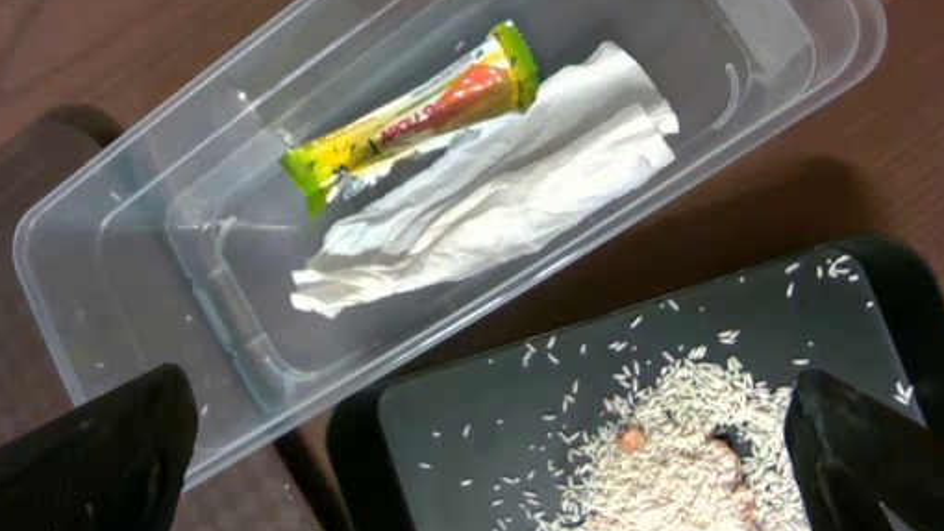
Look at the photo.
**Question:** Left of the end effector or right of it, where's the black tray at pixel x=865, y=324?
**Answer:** right

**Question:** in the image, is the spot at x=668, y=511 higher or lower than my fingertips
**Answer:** lower

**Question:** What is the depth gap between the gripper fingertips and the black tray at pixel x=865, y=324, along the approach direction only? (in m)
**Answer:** 0.151

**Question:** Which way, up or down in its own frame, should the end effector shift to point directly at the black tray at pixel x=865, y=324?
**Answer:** down

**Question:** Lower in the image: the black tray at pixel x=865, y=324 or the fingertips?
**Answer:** the fingertips

